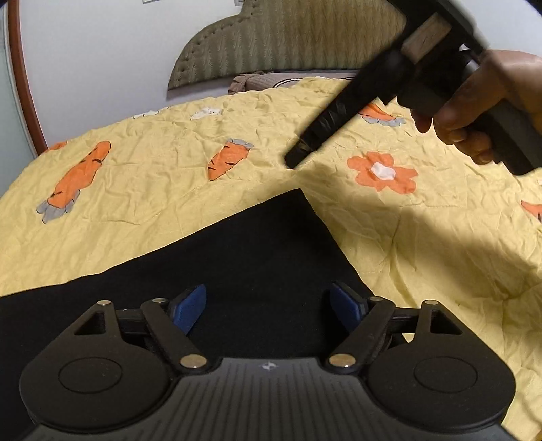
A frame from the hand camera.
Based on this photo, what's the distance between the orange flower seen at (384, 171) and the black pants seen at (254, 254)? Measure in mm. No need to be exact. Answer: 200mm
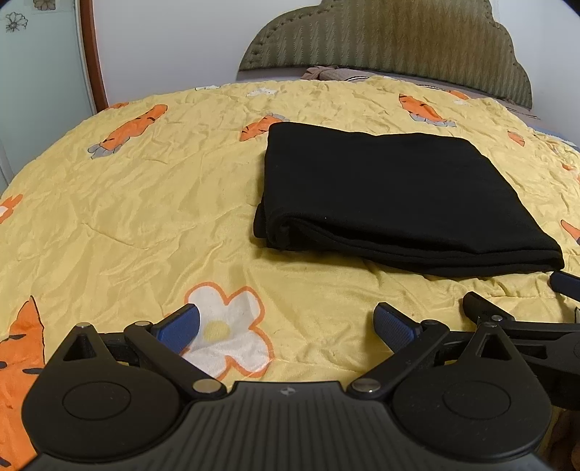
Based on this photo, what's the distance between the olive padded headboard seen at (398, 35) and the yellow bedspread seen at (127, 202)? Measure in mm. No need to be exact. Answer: 1478mm
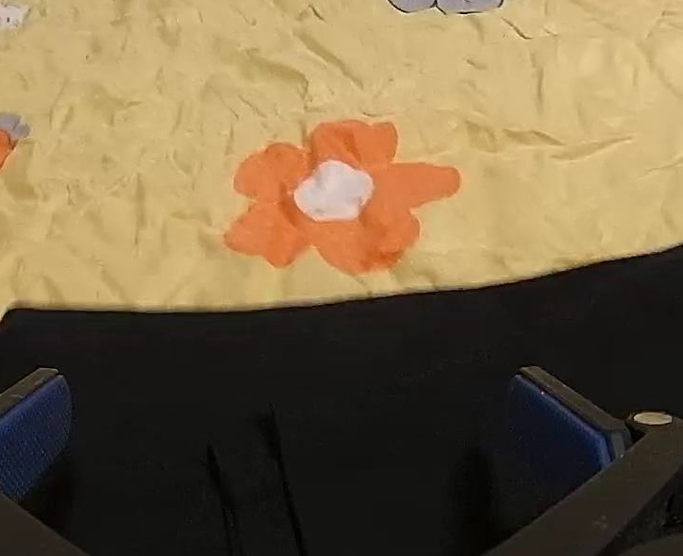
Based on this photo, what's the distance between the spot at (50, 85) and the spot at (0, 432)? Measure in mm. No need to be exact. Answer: 331mm
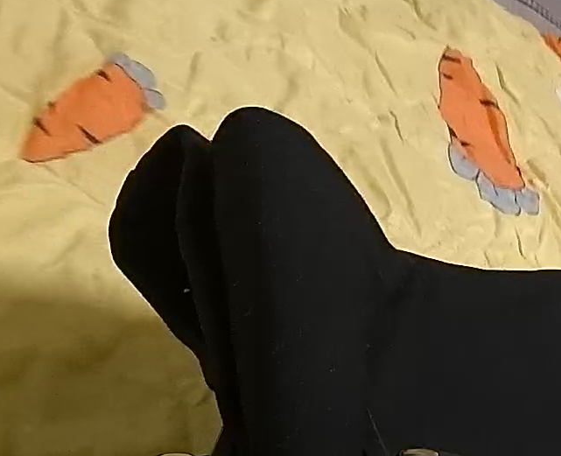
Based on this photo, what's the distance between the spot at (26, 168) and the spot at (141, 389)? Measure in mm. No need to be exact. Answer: 115mm
